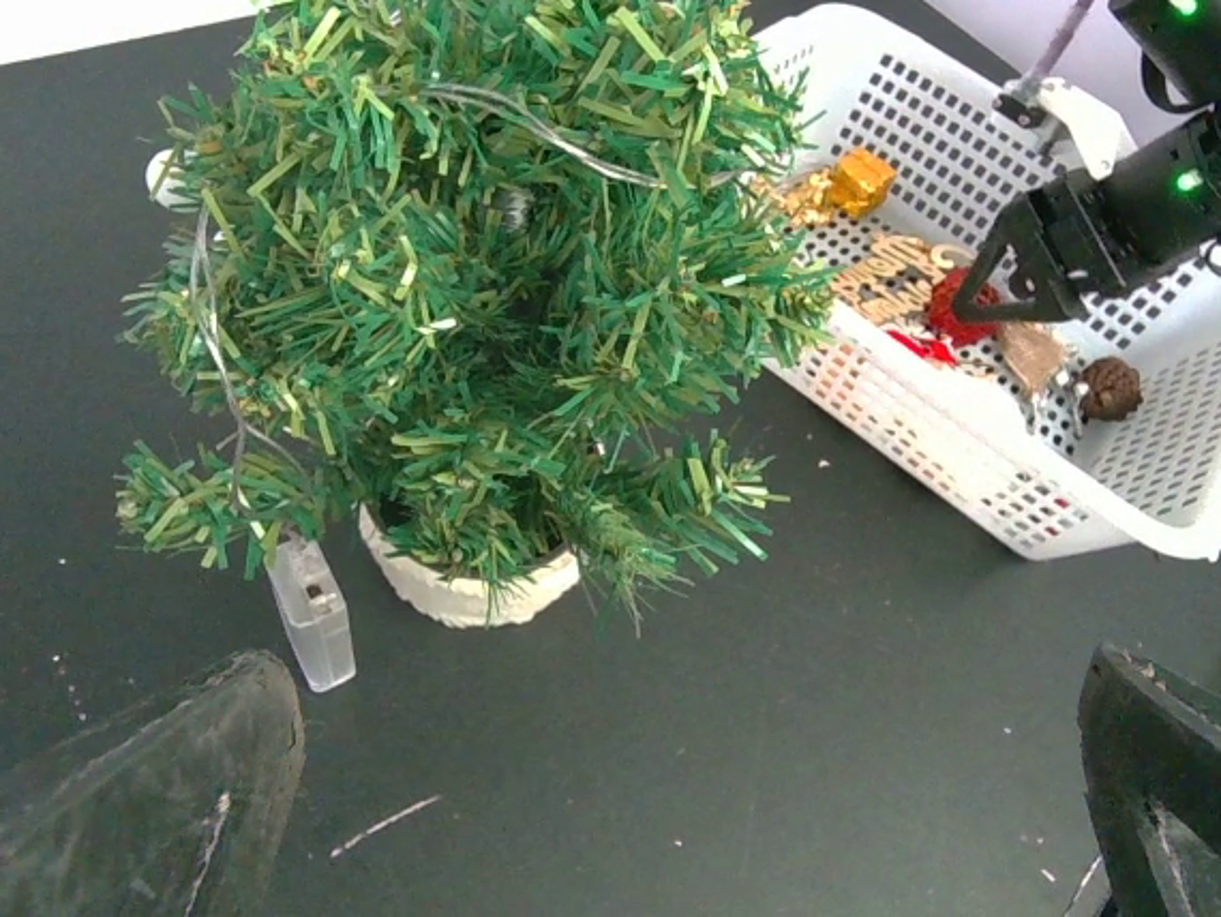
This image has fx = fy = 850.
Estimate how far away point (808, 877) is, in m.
0.35
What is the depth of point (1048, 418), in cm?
52.7
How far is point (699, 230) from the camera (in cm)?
19.7
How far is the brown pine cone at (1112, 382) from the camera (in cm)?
51.3
